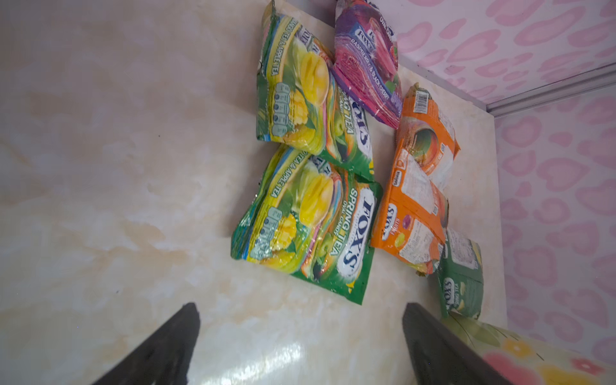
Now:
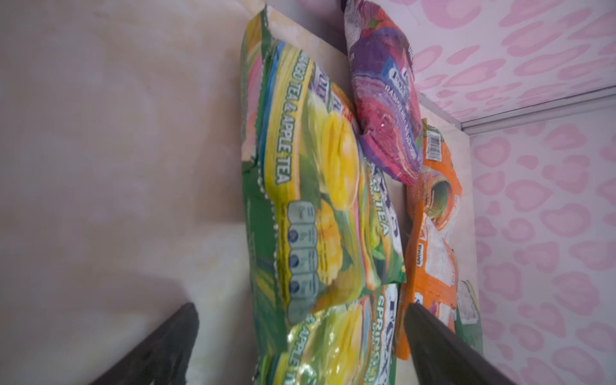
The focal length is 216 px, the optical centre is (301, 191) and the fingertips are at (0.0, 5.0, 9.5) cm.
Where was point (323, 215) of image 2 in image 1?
[296, 95]
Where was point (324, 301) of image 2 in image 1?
[293, 136]
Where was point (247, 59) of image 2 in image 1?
[263, 25]
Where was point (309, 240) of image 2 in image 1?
[284, 100]
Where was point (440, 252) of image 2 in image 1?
[420, 183]
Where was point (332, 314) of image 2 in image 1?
[307, 169]
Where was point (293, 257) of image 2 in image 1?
[276, 105]
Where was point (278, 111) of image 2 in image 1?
[275, 45]
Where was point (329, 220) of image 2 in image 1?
[300, 100]
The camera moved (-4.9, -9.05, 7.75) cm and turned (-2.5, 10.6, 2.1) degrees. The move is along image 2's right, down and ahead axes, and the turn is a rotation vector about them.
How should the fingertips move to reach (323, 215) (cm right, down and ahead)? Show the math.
Match in image 1: (296, 95)
Lens distortion: small, but non-square pixels can throw off triangulation
Estimated depth ≈ 9.4 cm
Right of the camera = (x - centre x) * depth / focal length = (323 - 301) * 9.4 / 216 = 1.0 cm
Down from the camera = (y - centre y) * depth / focal length = (215 - 191) * 9.4 / 216 = 1.0 cm
Offset = (right, down, depth) - fingertips = (1.0, 1.0, 9.4) - (0.0, 5.0, 9.5) = (1.0, -4.0, -0.1) cm
Between the fingers? no
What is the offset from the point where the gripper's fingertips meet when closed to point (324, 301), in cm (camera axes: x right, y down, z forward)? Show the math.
Match in image 1: (293, 136)
Lens distortion: small, but non-square pixels can throw off triangulation
Estimated depth ≈ 8.7 cm
Right of the camera ≈ 0.9 cm
Down from the camera ≈ 4.1 cm
Offset = (right, down, depth) - fingertips = (0.9, 4.1, 8.7) - (0.0, 5.0, 9.5) = (0.9, -0.9, -0.8) cm
Between the fingers? maybe
